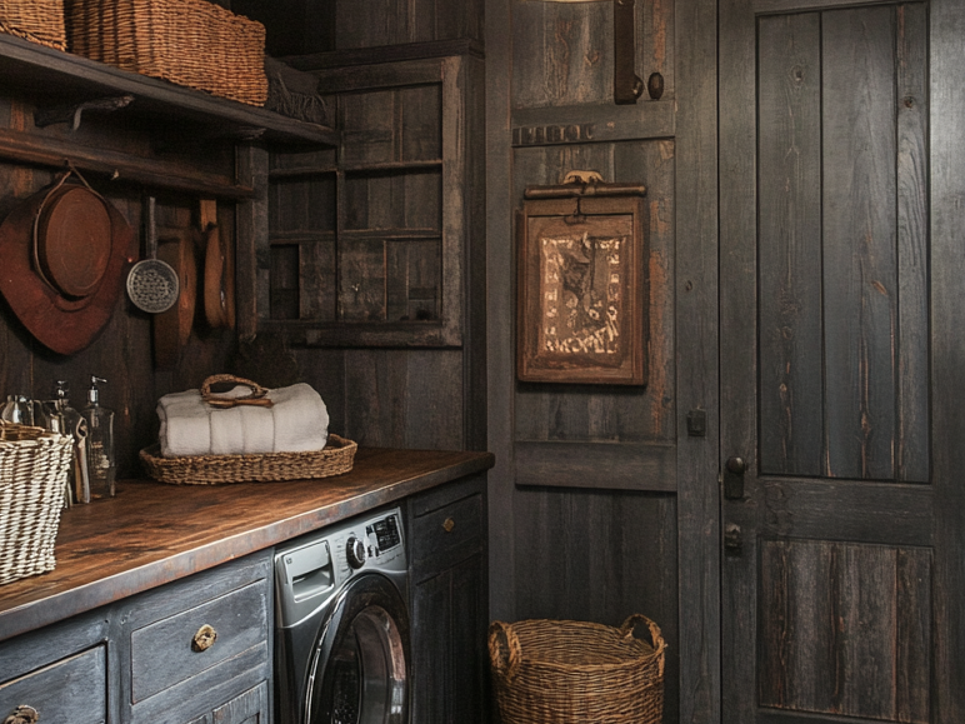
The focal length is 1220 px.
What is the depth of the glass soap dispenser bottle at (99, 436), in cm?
278.5
